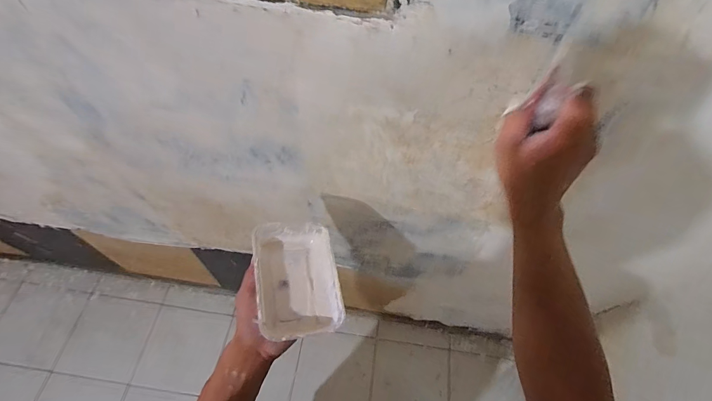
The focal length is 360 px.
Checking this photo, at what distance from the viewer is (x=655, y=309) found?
0.874 metres

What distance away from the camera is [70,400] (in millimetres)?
1259

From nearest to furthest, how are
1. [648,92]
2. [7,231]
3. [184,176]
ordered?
[648,92] < [184,176] < [7,231]

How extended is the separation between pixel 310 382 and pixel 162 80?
1197mm

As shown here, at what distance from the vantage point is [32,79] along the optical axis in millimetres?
551

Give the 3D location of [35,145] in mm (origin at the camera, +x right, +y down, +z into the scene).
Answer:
(-664, -114, 746)

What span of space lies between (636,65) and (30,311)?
1926mm

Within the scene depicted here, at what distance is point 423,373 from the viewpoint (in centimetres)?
140.3

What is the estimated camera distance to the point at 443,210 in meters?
0.718

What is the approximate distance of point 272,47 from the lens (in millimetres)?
446

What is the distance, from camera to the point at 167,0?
1.374ft

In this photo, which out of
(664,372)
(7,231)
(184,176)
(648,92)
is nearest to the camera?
(648,92)

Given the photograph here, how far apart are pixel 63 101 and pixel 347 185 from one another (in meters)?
0.493

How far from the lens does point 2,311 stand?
4.460 ft

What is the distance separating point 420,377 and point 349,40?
133.7 cm

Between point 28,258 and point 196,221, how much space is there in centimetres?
99.3

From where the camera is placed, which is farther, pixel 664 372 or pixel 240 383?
pixel 664 372

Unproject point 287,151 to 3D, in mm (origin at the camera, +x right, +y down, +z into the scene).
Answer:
(-120, -86, 628)

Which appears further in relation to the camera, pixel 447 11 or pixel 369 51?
pixel 369 51

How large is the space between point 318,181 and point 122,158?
15.75 inches

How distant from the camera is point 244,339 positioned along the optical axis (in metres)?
0.462

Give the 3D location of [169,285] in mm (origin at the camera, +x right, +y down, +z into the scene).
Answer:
(-752, 342, 1453)

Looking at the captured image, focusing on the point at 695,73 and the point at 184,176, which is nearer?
the point at 695,73
